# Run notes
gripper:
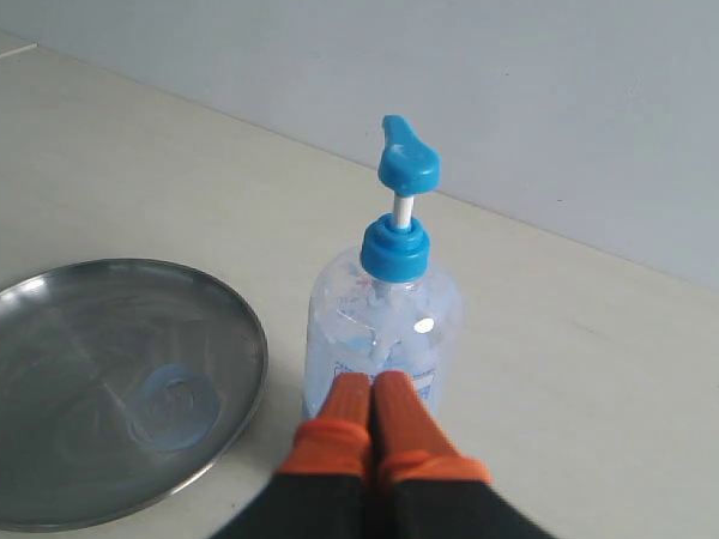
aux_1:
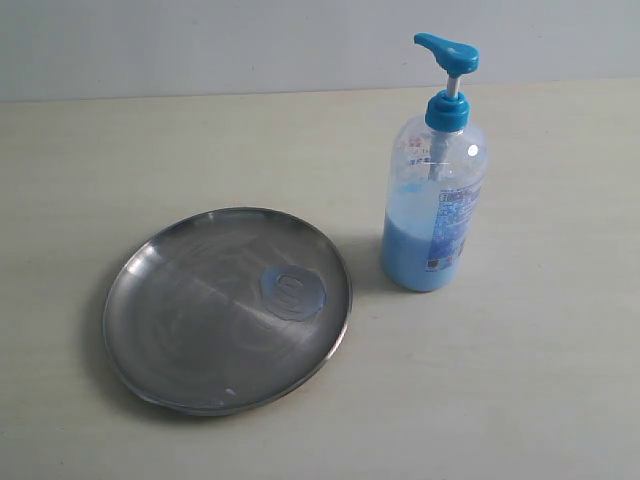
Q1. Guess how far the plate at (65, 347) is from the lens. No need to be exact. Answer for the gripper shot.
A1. Approximately 496 millimetres

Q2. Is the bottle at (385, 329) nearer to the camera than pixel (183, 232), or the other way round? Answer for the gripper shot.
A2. The bottle at (385, 329)

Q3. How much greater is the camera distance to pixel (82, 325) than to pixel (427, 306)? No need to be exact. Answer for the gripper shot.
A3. Approximately 207 millimetres

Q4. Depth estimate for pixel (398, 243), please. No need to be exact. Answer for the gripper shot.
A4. Approximately 292 millimetres

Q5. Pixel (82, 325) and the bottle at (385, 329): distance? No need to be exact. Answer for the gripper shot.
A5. Approximately 329 millimetres

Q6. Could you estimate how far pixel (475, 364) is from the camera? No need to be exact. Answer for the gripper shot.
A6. Approximately 528 millimetres

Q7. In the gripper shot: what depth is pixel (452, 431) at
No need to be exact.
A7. Approximately 473 millimetres

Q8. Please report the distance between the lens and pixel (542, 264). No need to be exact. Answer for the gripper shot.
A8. Approximately 647 millimetres

